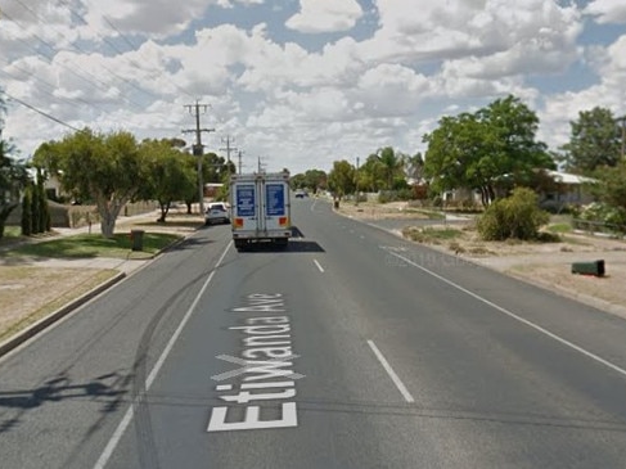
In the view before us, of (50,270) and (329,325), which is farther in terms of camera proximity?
(50,270)

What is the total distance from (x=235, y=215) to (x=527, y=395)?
70.4 feet

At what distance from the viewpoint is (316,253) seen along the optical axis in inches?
1094

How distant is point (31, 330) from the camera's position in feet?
42.3

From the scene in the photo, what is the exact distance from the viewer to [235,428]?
7.41m

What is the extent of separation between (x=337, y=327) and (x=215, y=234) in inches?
1162

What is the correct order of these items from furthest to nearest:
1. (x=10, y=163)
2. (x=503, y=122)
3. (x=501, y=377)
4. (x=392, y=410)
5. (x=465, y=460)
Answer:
(x=503, y=122)
(x=10, y=163)
(x=501, y=377)
(x=392, y=410)
(x=465, y=460)

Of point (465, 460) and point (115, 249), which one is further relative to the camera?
point (115, 249)

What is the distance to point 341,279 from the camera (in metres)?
19.8

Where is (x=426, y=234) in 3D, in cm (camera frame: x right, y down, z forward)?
(585, 0, 3679)

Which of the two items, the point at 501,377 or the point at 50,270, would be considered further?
the point at 50,270

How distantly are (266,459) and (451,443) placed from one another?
1776 mm

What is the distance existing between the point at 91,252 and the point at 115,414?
21.7 meters

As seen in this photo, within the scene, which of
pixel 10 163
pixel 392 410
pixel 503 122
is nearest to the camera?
pixel 392 410

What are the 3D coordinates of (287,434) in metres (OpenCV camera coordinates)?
(-0.26, 2.01, 7.17)

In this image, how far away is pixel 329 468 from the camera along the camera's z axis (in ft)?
20.7

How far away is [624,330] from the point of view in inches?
502

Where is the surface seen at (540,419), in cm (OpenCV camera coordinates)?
(243, 197, 753)

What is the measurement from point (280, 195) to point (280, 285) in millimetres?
10931

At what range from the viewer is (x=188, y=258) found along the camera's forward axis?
26950mm

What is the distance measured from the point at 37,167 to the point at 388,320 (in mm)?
26269

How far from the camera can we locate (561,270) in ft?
71.2

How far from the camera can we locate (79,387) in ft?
30.4
